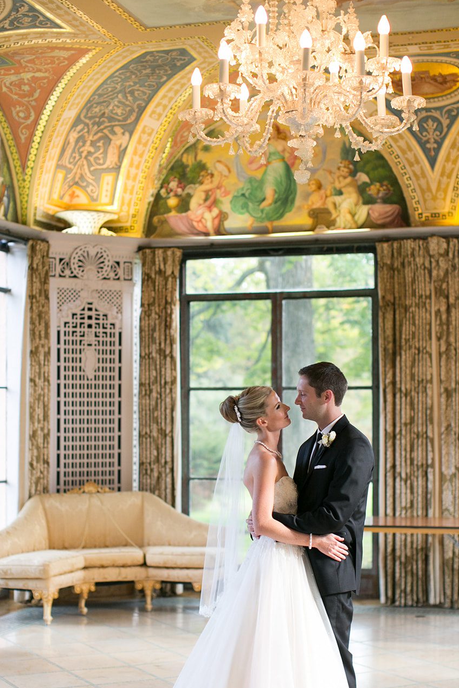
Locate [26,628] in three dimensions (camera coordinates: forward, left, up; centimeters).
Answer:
(809, 175, -245)

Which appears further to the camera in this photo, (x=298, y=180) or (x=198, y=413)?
(x=198, y=413)

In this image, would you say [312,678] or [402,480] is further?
[402,480]

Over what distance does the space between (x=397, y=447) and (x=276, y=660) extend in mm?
5255

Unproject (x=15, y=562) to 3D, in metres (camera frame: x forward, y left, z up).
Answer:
(8.24, 1.87, -1.91)

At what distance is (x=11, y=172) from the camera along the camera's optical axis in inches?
371

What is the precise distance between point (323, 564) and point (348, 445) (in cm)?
59

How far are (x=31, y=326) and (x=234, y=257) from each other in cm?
225

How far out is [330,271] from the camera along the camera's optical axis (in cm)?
989

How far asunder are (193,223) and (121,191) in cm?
83

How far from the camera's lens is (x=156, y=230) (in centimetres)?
1021

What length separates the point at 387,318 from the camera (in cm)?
945

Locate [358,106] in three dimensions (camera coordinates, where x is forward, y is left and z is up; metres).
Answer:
(5.27, -0.71, 1.30)

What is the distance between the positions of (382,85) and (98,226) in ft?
16.4

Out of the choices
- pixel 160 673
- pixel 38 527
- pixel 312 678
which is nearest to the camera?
pixel 312 678

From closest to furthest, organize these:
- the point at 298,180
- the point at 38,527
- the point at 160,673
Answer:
the point at 298,180
the point at 160,673
the point at 38,527

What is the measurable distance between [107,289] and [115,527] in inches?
95.3

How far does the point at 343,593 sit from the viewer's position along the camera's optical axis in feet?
15.1

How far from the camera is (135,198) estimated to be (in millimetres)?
10023

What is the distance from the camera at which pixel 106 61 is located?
851 centimetres

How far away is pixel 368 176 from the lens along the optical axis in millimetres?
9742

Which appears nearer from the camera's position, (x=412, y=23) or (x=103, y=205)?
(x=412, y=23)

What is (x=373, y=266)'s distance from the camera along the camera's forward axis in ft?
32.1
